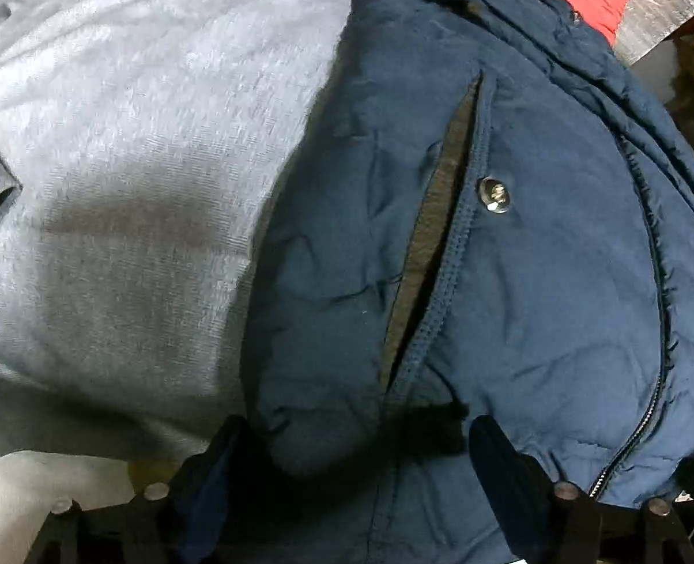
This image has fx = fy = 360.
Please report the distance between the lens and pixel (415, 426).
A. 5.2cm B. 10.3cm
B

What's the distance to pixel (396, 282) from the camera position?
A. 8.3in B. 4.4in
B

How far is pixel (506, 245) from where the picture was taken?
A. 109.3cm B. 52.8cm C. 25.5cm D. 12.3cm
D

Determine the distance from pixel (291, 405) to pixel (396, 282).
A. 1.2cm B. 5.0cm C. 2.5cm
B

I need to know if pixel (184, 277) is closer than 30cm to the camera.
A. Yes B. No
A

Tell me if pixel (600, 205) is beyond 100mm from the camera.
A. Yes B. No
A

